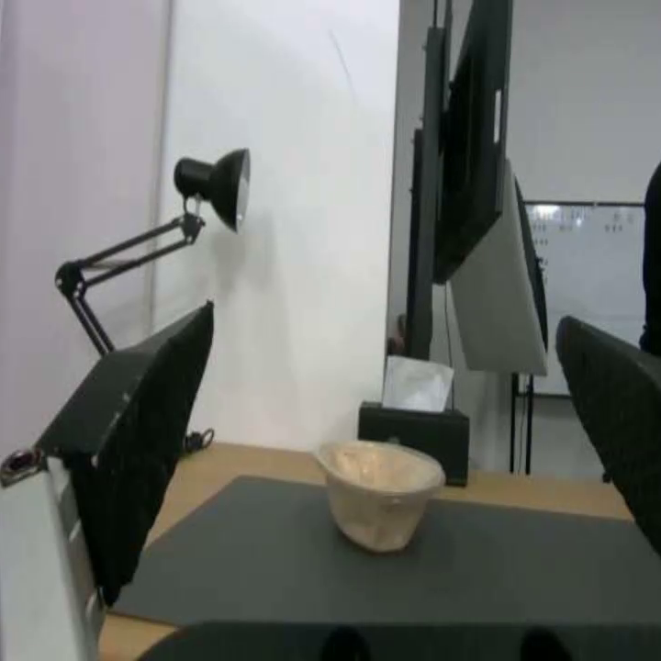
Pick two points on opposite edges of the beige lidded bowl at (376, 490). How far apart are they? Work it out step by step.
Actual span ≈ 14.2 cm
Edge pixels: (316, 454), (421, 518)
Span in the image = √((421 − 316)² + (518 − 454)²) = 123 px
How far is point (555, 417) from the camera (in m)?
2.870
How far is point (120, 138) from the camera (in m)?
1.009
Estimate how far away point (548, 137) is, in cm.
289.9
